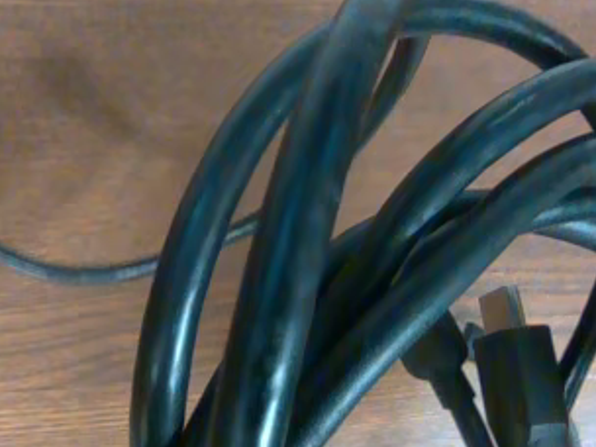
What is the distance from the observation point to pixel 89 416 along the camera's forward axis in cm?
25.8

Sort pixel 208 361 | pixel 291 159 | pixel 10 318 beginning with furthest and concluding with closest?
pixel 208 361 > pixel 10 318 > pixel 291 159

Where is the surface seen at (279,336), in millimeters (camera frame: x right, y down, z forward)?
(-2, 11, 61)

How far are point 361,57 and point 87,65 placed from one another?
9.37 inches

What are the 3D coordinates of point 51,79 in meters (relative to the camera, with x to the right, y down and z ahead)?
(-0.109, -0.064, 0.274)

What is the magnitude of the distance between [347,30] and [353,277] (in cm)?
2.9

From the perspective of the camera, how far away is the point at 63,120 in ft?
0.897

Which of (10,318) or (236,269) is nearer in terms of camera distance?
(10,318)

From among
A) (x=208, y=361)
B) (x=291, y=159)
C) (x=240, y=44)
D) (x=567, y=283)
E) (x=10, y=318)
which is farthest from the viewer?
(x=567, y=283)

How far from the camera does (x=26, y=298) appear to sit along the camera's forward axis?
25.7 cm

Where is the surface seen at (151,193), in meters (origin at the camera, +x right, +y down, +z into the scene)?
(-0.066, -0.014, 0.282)

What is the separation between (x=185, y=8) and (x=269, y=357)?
0.269 metres

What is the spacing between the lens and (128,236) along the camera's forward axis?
10.84 inches

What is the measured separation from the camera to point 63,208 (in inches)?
10.54

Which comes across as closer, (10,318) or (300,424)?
(300,424)

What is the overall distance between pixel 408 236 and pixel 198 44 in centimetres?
23.9

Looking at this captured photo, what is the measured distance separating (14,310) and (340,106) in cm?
23.0

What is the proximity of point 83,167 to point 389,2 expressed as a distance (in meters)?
0.221

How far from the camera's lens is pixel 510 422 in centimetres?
13.4

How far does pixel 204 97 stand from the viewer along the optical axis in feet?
0.972

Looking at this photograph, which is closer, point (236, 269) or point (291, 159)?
point (291, 159)

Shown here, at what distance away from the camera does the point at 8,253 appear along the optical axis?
0.257 m

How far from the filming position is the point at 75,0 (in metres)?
0.283
